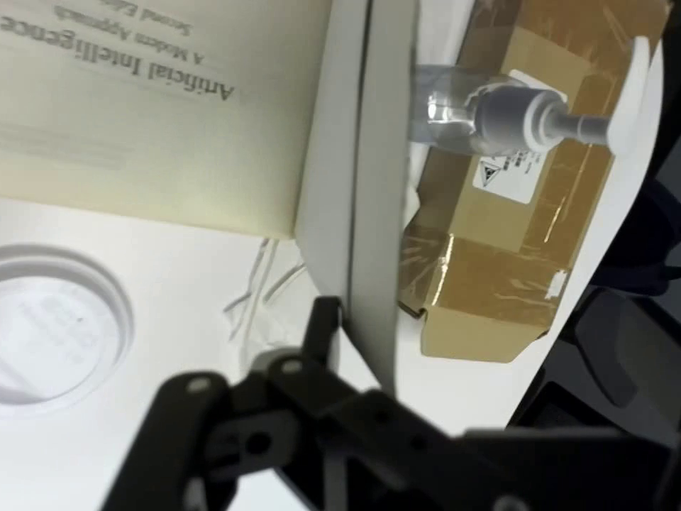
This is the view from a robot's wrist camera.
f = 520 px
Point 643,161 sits 47.8 cm from the camera.
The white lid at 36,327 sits 26.7 cm from the camera.
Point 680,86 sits 170.3 cm from the camera.
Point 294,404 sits 10.5 cm from the camera.
